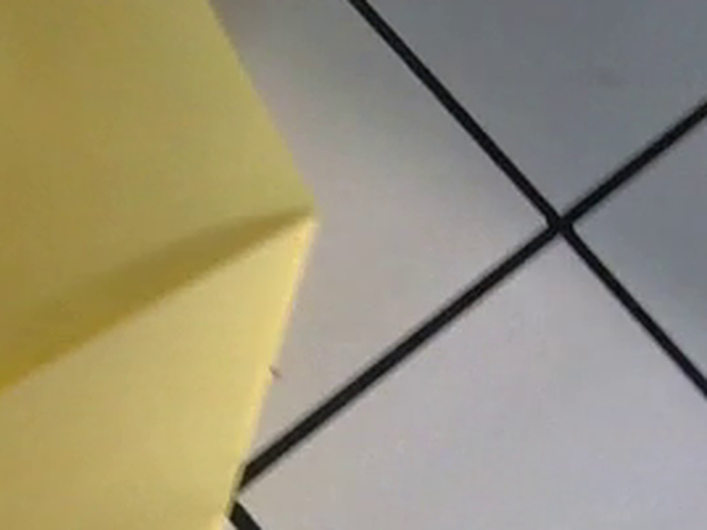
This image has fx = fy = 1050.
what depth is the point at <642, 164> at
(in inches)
~10.1 in

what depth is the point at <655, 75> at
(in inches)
~10.6 in

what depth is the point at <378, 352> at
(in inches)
~8.6 in

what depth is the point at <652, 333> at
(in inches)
~9.4 in

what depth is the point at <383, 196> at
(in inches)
~9.2 in

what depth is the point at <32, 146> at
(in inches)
~6.7 in

